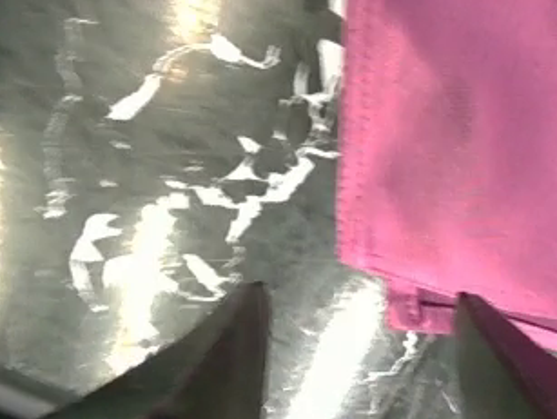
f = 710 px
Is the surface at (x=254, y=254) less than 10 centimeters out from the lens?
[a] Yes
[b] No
b
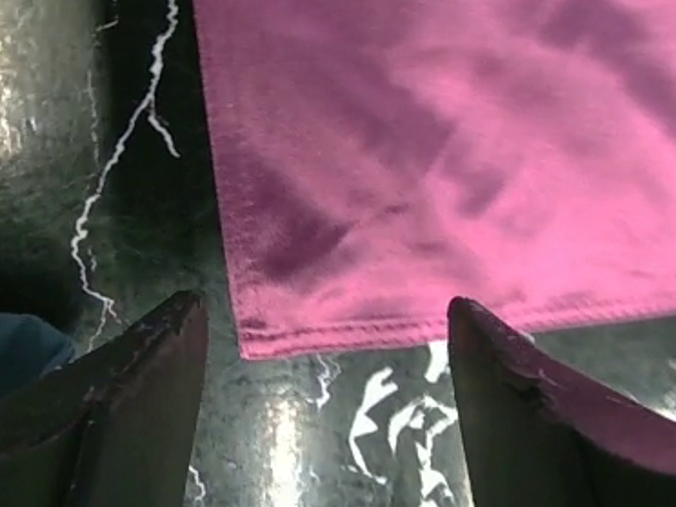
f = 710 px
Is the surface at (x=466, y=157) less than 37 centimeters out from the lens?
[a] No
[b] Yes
b
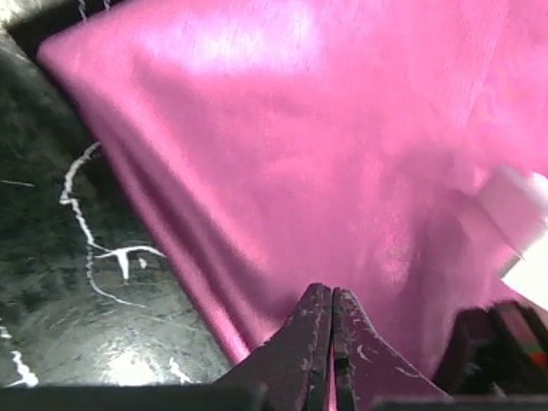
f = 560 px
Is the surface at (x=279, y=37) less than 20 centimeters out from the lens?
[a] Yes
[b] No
a
